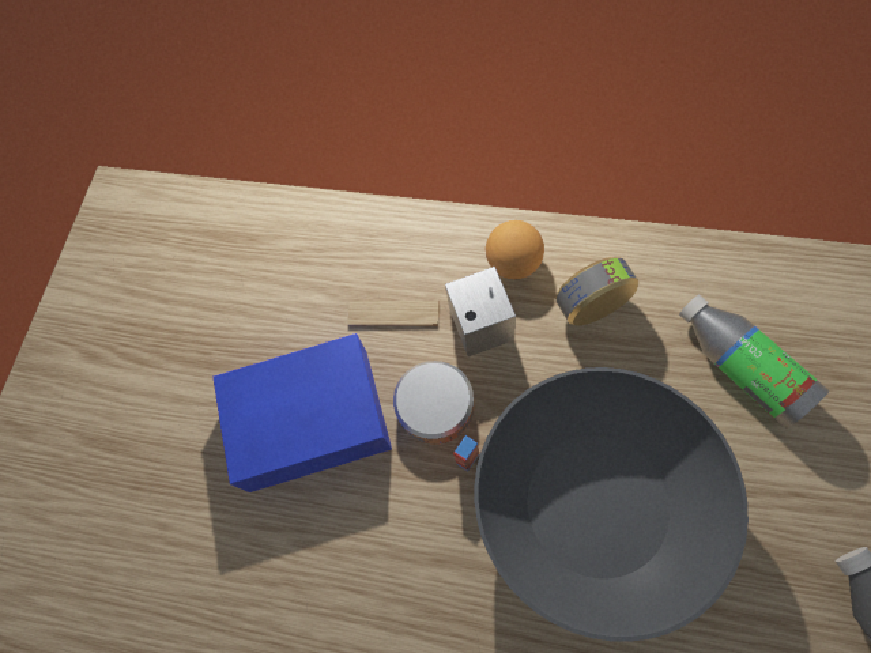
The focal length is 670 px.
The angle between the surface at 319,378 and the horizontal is 0°.
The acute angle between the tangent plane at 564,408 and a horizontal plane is 51°.
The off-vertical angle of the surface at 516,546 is 42°.
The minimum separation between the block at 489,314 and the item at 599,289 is 52mm.
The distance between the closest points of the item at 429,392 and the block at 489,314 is 25mm.
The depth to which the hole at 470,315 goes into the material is 14mm.
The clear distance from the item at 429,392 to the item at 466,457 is 14mm.
